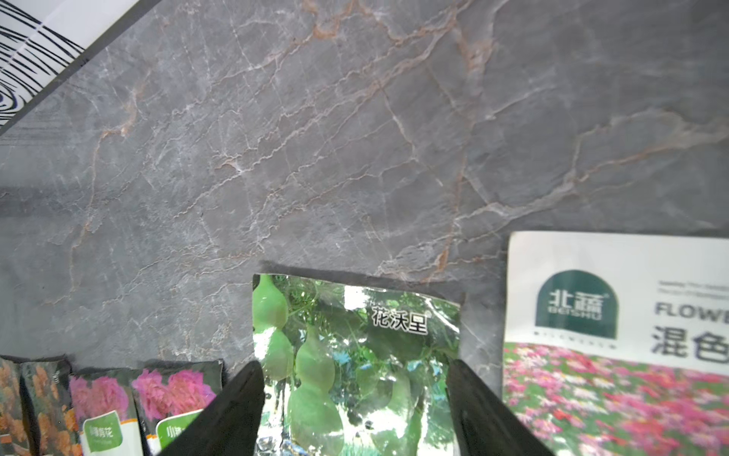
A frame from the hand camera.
1. the green-fruit packet less than 6 cm from the end effector fingertips
yes
